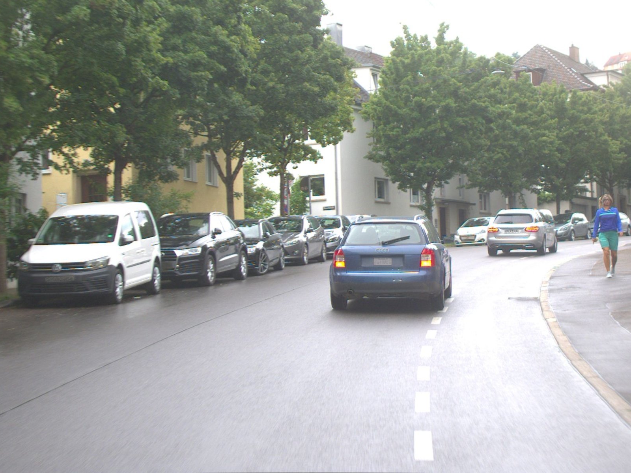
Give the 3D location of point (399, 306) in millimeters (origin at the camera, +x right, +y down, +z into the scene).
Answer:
(1312, 1087, 21132)

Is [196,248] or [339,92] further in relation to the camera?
[339,92]

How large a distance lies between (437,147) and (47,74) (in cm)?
4340

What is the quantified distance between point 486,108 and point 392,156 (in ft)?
16.3

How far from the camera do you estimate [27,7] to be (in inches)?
987

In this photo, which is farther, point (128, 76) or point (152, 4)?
point (128, 76)

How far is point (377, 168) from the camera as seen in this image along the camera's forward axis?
6786 centimetres

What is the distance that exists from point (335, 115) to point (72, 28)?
720 inches

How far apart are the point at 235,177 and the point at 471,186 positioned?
36.5 metres

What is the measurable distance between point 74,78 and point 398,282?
11.3 meters

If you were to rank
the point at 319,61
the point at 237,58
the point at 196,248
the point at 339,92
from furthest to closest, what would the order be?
the point at 339,92 > the point at 319,61 > the point at 237,58 > the point at 196,248

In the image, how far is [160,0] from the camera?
25849 mm

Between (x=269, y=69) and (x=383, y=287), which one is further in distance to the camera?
(x=269, y=69)

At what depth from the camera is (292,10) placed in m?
40.8

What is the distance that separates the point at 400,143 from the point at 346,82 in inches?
932

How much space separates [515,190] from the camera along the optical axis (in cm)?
7506

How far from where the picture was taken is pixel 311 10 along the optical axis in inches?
1618

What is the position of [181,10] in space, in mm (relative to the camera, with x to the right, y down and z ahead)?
(-3042, -5115, 30708)

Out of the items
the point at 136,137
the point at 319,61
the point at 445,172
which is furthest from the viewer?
the point at 445,172

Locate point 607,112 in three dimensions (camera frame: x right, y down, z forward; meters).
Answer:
(16.92, -7.13, 78.37)

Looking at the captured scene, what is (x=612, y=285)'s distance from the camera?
2372 cm

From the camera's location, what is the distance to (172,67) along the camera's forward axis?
30931 millimetres

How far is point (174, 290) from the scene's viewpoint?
86.2ft
